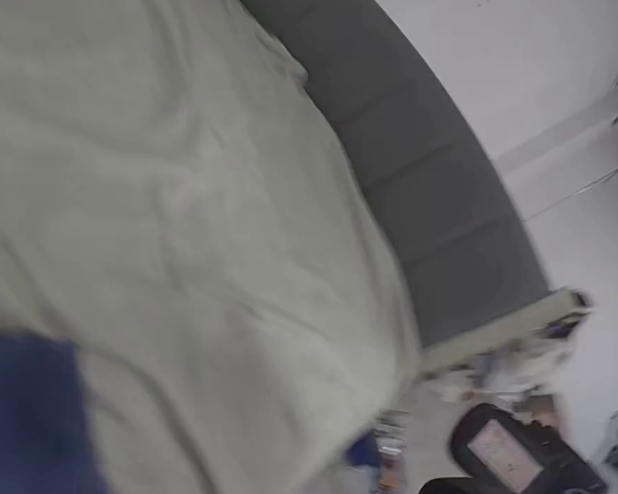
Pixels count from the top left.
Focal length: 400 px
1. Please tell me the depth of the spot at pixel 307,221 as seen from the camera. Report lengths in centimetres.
59.0 cm from the camera.
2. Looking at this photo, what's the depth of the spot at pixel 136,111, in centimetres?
I'd say 35.0 cm.
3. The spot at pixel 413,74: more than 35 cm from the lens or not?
Yes.
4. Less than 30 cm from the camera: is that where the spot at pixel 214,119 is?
No.
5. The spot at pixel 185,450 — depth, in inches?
It's roughly 9.4 in from the lens.
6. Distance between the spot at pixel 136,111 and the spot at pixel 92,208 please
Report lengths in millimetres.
That's roughly 142 mm.
